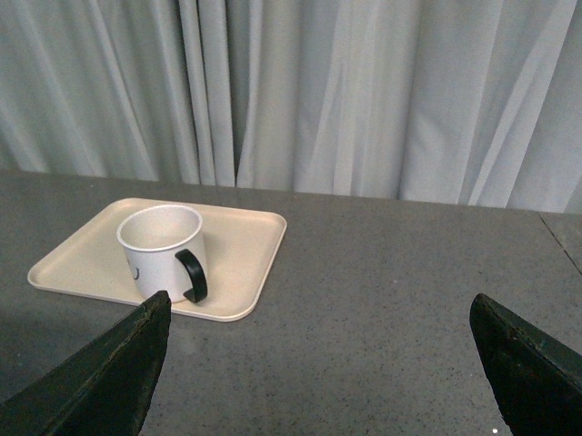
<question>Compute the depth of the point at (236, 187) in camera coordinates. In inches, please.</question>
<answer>Maybe 27.6 in.</answer>
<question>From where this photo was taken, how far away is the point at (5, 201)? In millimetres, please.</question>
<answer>Looks like 661 mm.</answer>
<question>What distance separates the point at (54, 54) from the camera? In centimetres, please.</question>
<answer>About 61.3 cm from the camera.</answer>
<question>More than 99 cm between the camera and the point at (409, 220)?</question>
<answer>No.</answer>
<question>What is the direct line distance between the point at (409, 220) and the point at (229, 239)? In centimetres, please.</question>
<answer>I get 29.1 cm.</answer>
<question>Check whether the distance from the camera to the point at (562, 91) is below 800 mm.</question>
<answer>Yes.</answer>
